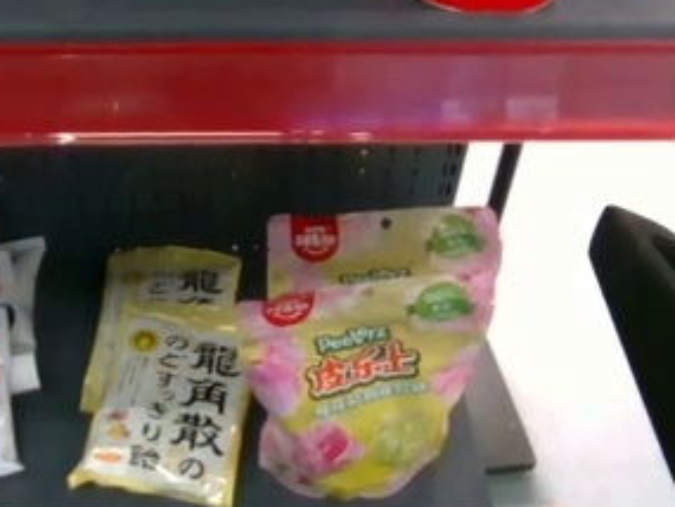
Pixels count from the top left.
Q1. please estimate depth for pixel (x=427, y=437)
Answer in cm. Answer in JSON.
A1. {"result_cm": 61.9}

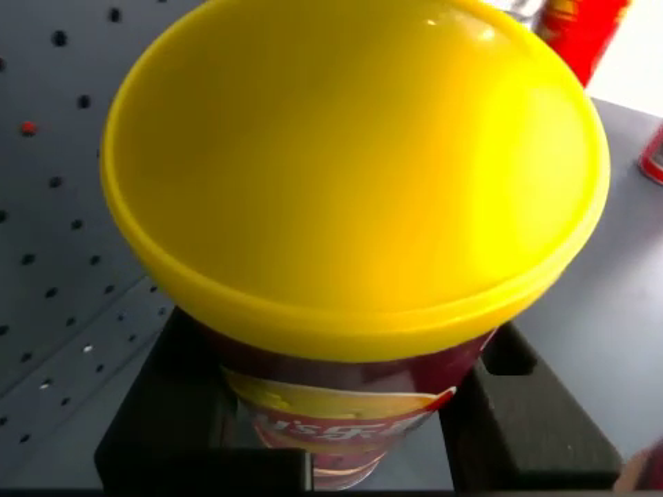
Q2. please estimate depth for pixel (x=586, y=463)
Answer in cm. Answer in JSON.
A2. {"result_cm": 6.8}

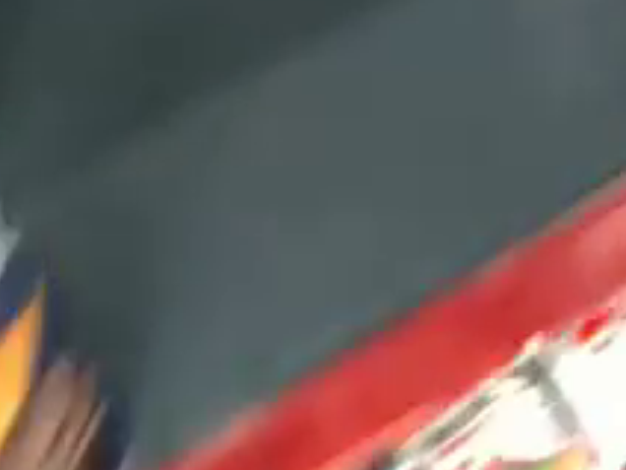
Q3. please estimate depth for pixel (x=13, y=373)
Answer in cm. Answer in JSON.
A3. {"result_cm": 25.9}

